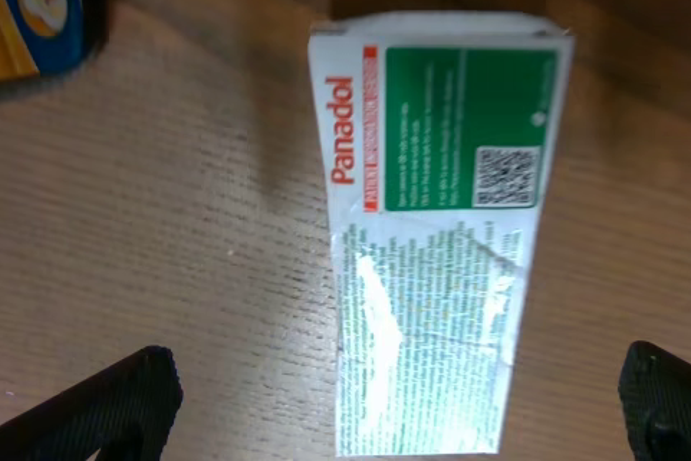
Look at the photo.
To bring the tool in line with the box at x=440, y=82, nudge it right.
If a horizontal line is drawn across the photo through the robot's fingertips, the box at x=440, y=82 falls above it.
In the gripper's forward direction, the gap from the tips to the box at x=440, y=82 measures 0.023 m.
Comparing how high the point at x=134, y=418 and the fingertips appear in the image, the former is lower.
